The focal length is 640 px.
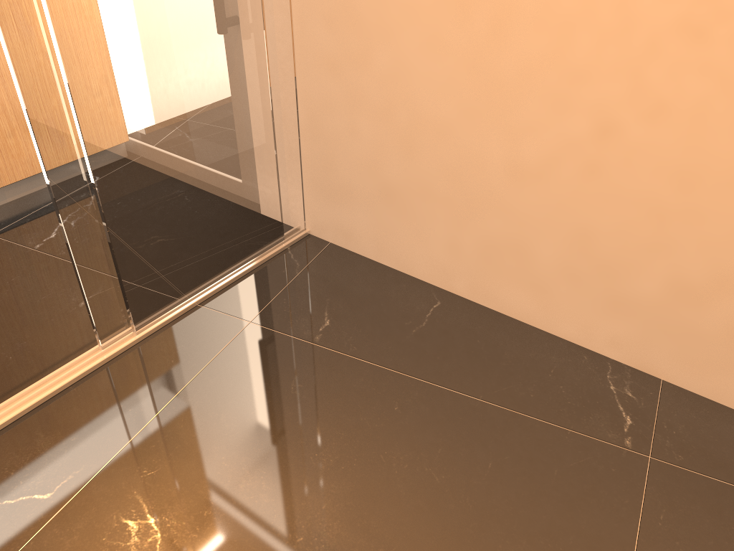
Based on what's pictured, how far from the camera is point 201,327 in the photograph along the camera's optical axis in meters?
2.22

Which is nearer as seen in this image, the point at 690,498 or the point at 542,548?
the point at 542,548

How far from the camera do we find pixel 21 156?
2881 mm

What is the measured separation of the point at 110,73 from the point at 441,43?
962 millimetres

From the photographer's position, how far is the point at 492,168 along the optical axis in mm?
2027

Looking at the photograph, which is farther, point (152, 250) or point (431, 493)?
point (152, 250)

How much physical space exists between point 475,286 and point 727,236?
0.85 metres

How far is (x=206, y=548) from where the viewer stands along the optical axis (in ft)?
5.04

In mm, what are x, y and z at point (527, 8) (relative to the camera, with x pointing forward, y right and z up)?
(1724, 435, 724)

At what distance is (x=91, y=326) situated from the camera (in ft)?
7.30

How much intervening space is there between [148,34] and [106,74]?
0.57ft

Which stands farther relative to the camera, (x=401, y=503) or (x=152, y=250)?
(x=152, y=250)

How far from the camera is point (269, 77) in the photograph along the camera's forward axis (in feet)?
7.34

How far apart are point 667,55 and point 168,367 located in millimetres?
1691

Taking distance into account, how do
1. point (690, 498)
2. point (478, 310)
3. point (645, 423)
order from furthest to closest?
point (478, 310), point (645, 423), point (690, 498)

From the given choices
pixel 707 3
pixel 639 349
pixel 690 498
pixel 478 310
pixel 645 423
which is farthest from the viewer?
pixel 478 310

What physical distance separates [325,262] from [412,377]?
720mm

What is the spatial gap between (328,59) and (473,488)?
1486 millimetres

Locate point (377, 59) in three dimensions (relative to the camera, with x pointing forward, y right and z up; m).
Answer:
(2.10, 0.03, 0.71)

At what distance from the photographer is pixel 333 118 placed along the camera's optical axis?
2.34 m

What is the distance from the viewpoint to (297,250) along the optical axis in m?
2.62

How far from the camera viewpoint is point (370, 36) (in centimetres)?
207

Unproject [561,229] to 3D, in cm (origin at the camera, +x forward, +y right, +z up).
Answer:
(198, 61, 14)
